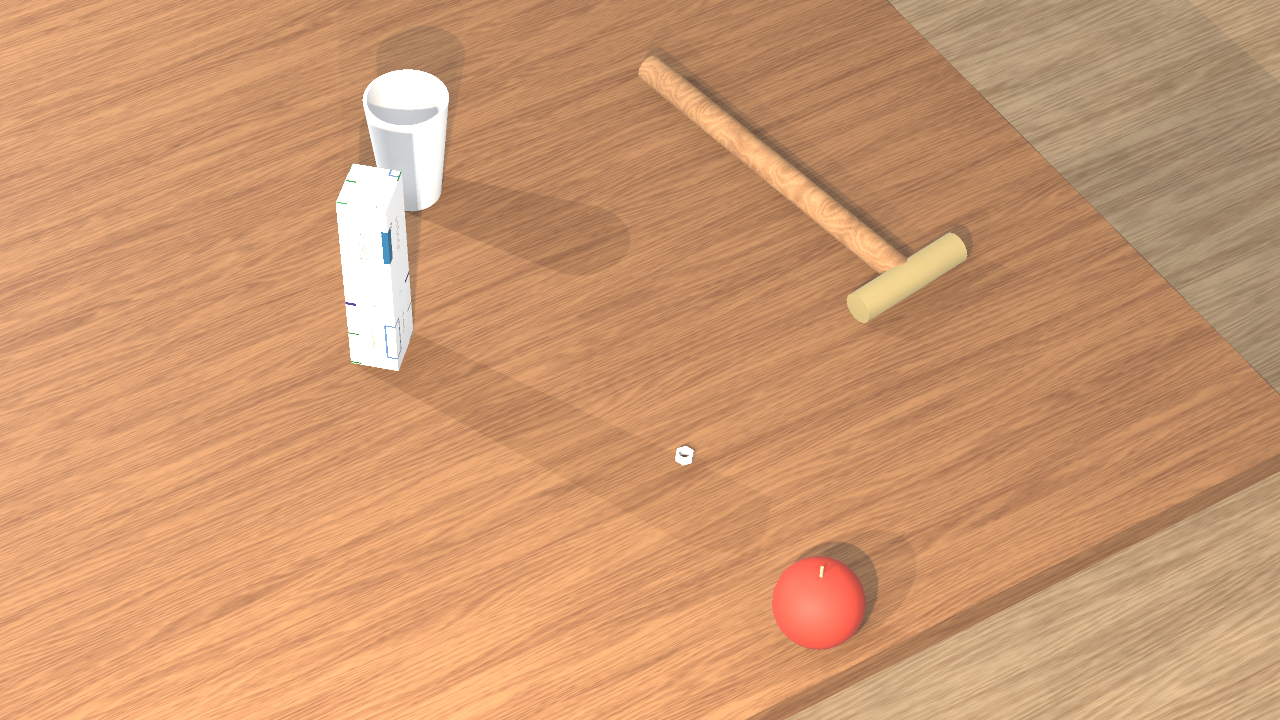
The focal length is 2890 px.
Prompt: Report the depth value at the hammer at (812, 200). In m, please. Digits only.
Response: 2.41

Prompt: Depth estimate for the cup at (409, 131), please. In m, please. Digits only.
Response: 2.35

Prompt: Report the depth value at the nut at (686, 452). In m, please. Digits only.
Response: 2.25

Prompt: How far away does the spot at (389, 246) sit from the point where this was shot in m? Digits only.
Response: 2.20

